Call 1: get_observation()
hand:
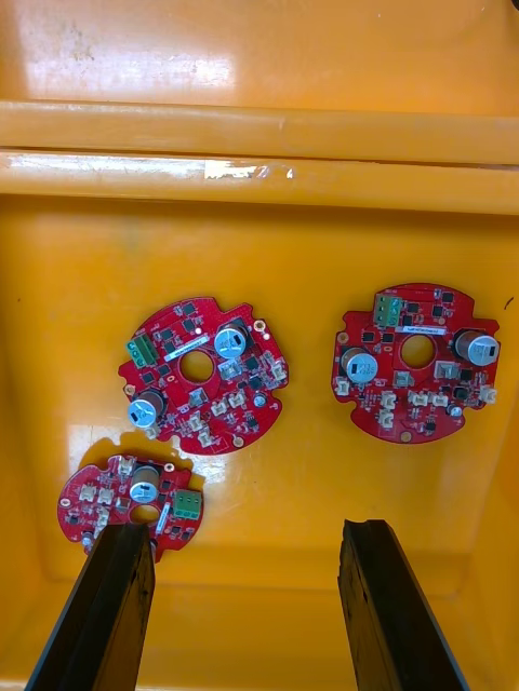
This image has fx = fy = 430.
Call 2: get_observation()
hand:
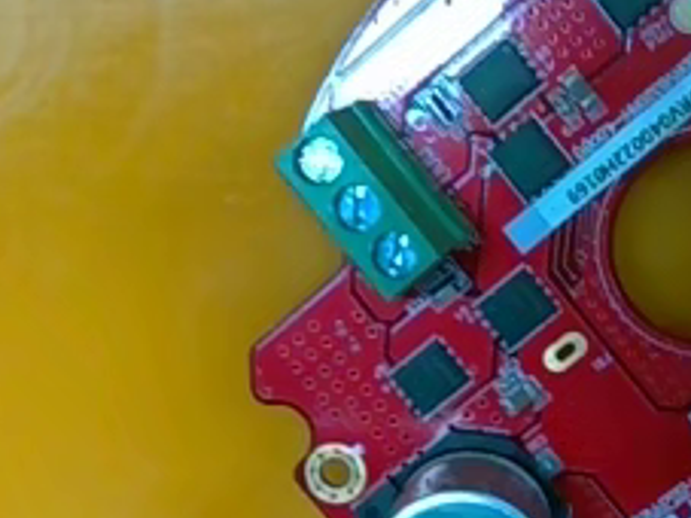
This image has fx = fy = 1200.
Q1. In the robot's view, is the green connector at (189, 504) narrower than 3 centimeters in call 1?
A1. yes

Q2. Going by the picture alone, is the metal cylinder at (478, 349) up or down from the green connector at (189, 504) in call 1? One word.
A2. up

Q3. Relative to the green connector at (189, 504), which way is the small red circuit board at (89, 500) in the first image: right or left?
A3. left

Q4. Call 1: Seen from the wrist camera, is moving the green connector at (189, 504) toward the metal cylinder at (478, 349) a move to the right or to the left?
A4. right

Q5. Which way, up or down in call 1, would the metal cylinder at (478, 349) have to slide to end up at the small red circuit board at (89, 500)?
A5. down

